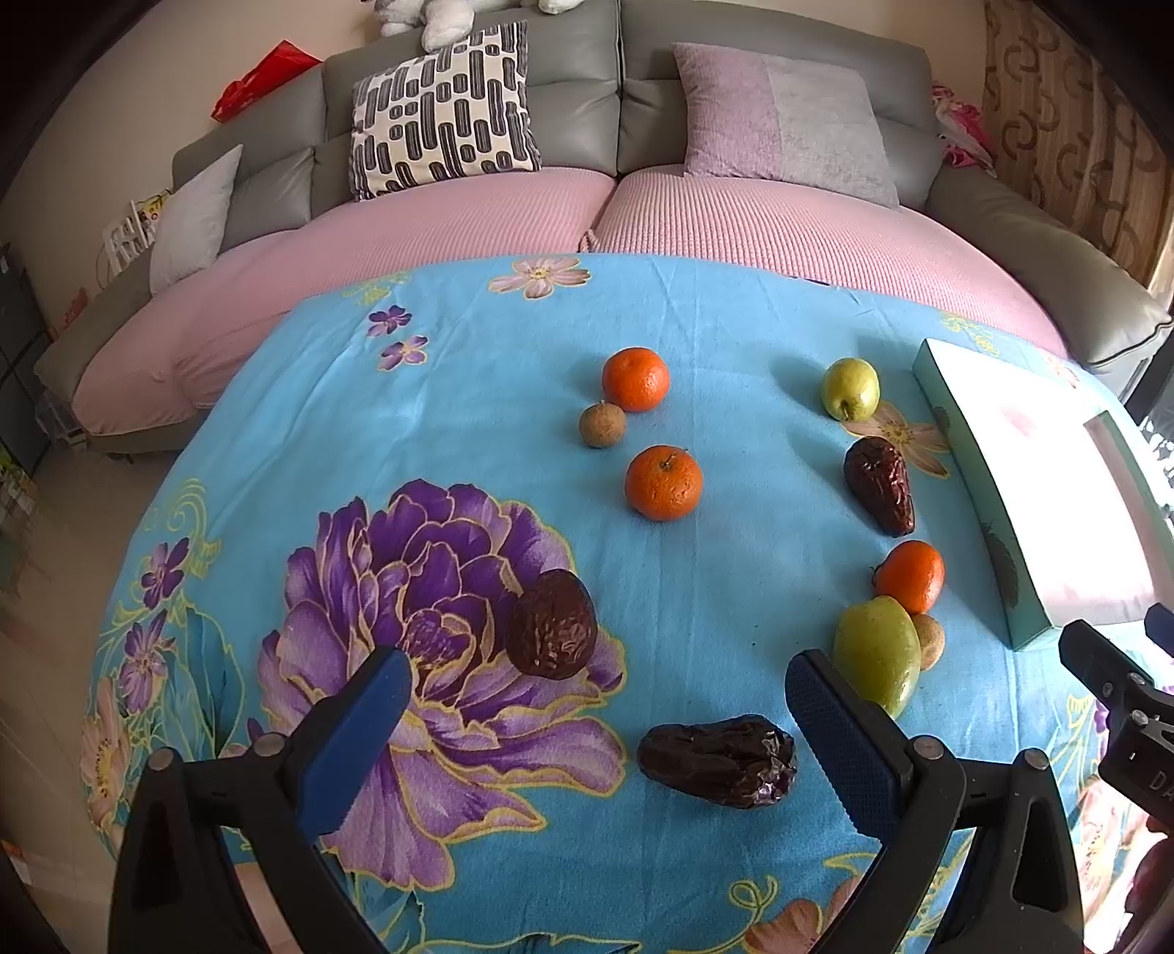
Q: To look directly at the green fruit @ (878,647), should a person sharing the camera's viewpoint turn left or right?
1: left 2: right
A: 2
Q: Scanning the image from right to left, is the green fruit @ (878,647) passed before the small brown fruit @ (601,425)?
1: yes 2: no
A: 1
Q: When painting this scene from back to front, would the small brown fruit @ (601,425) be painted after the dark wrinkled fruit @ (735,763)?
1: no 2: yes
A: 1
Q: If objects in the photo were listed from top to bottom, which of the small brown fruit @ (601,425) or the green fruit @ (878,647) would come later?
1: the green fruit 2: the small brown fruit
A: 1
